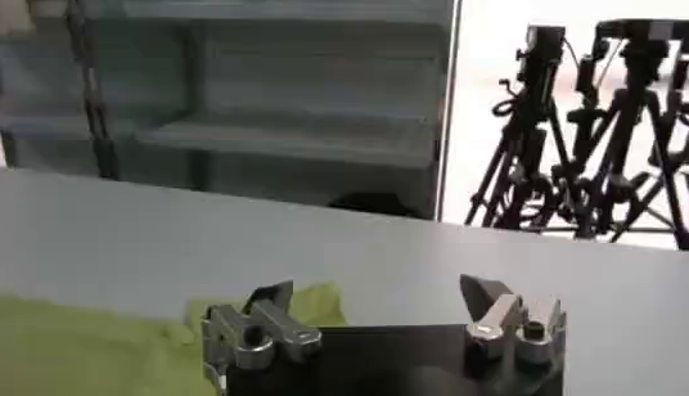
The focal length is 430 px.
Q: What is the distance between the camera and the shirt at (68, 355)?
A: 0.369 meters.
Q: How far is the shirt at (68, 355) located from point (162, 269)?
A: 0.138 meters.
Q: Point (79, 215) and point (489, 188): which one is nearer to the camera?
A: Point (79, 215).
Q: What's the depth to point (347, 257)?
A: 0.515 meters.
